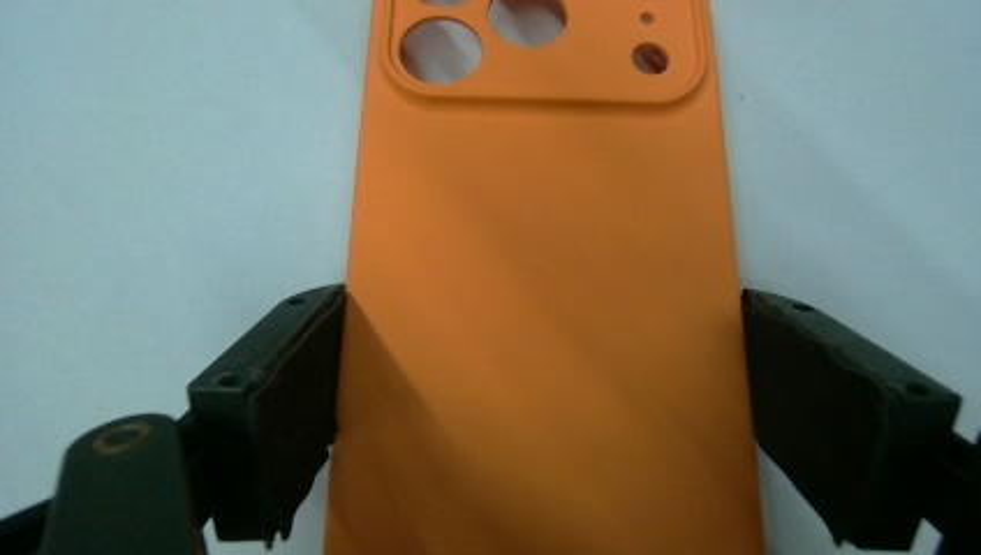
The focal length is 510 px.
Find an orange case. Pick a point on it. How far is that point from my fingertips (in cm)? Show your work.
Where the fingertips would meet: pixel (529, 306), depth ≈ 11.2 cm
Orange case: pixel (547, 435), depth ≈ 7.8 cm
Ahead = object depth − fingertip depth = 7.8 − 11.2 = -3.4 cm
Right of the fingertips ≈ 0.0 cm
Down from the fingertips ≈ 1.8 cm
Straight-line distance = √(ahead² + right² + down²) = √((-3.4)² + 0.0² + 1.8²) = 3.8 cm
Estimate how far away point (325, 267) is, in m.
0.106
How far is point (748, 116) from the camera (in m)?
0.116
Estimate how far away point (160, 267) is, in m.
0.105
